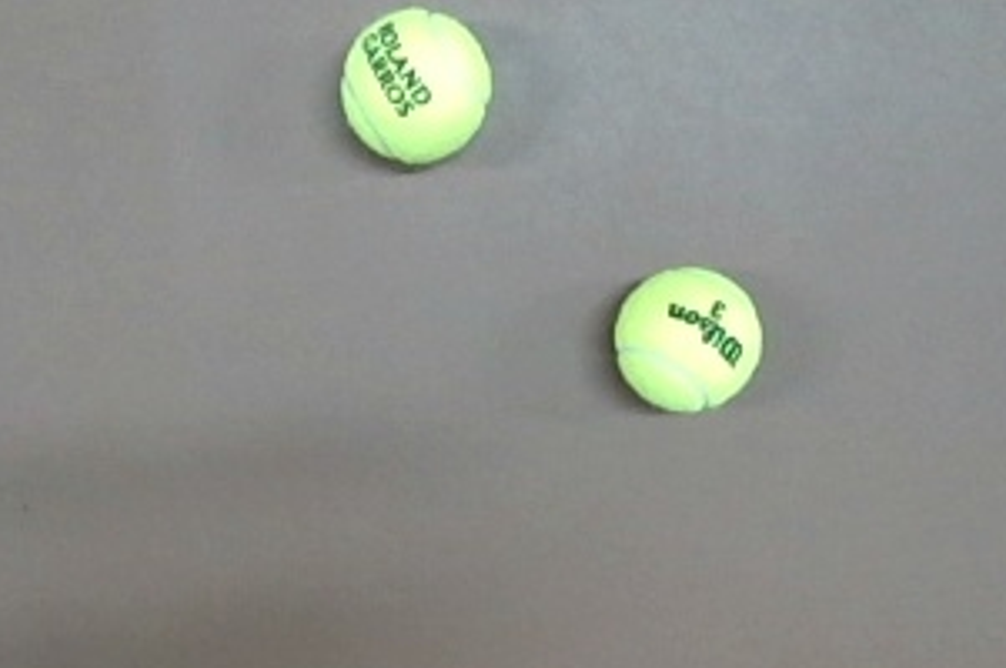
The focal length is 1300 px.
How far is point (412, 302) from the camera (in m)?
0.639
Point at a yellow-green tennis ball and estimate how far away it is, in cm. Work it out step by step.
Location: (416, 91)
Opposite edges: (395, 158), (436, 14)
Span in pixels = √((436 − 395)² + (158 − 14)²) = 150 px
True span ≈ 6.6 cm
Distance = focal length × true span / span in pixels = 1300 × 6.6 / 150 = 57.2 cm
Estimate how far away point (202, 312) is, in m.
0.639
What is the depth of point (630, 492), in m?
0.655
